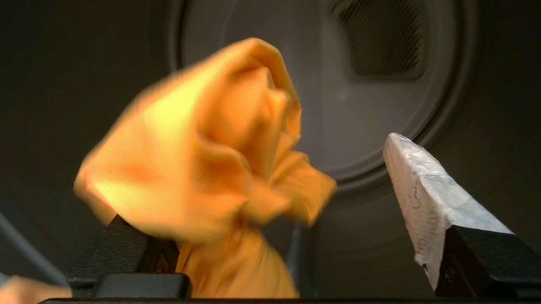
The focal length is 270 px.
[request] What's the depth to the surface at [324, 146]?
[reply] The surface at [324, 146] sits about 66.5 cm away.
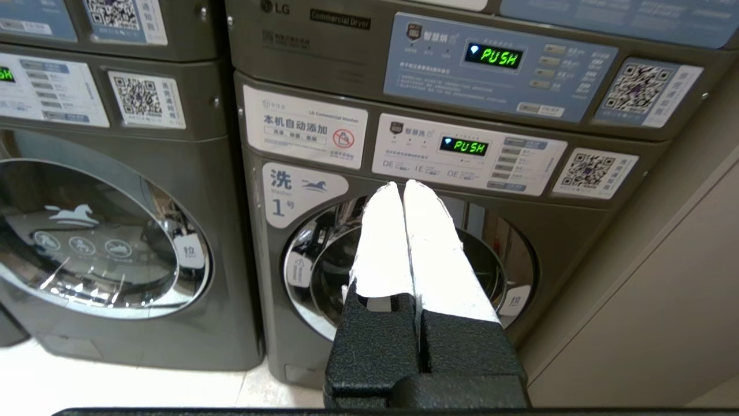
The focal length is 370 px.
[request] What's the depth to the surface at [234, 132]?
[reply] The surface at [234, 132] sits about 66.2 cm away.
